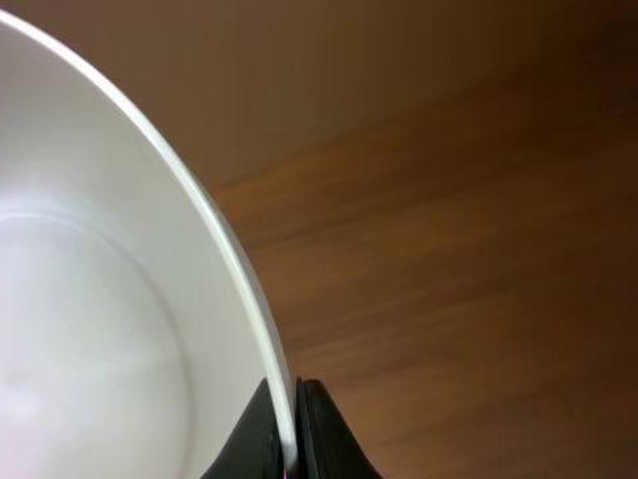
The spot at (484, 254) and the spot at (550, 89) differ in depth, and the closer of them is the spot at (484, 254).
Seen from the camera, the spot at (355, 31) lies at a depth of 428 millimeters.
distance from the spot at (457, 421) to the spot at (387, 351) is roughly 80 millimeters
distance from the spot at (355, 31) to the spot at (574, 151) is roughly 265 millimeters
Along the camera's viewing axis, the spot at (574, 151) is 469 millimeters out.
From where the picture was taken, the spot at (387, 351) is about 398 millimeters away.
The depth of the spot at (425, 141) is 519 millimeters.
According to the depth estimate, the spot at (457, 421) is 356 millimeters from the camera.
